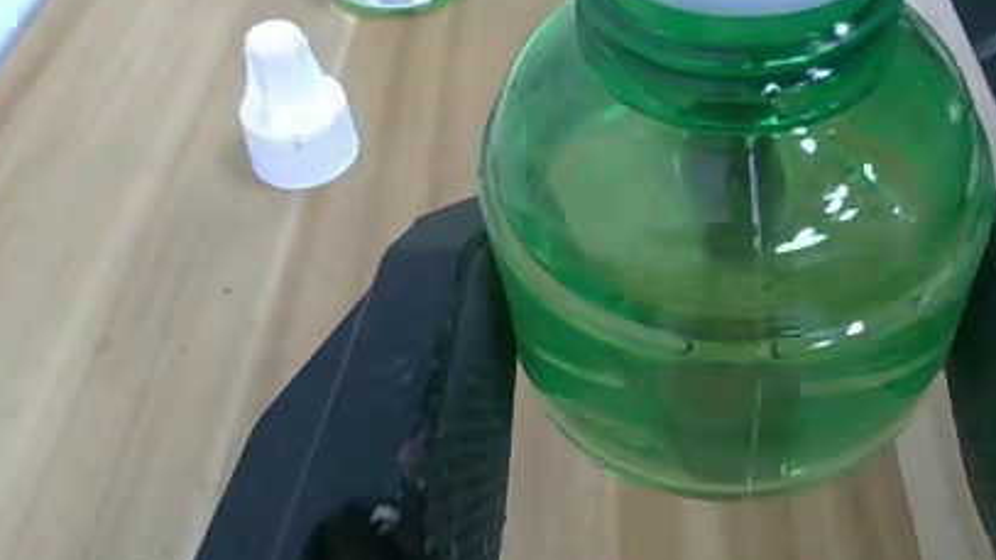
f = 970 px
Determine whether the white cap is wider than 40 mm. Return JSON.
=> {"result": false}
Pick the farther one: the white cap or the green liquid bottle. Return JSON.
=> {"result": "white cap"}
